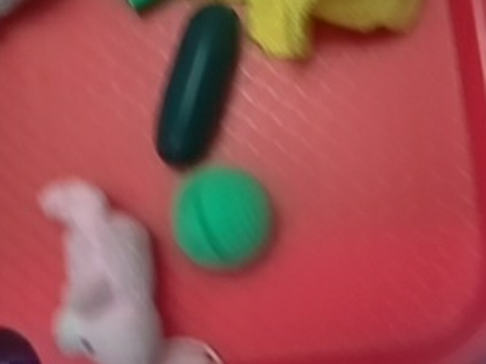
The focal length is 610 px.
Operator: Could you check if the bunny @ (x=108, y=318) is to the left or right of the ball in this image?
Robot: left
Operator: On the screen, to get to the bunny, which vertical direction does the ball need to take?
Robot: down
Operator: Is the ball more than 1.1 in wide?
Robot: Yes
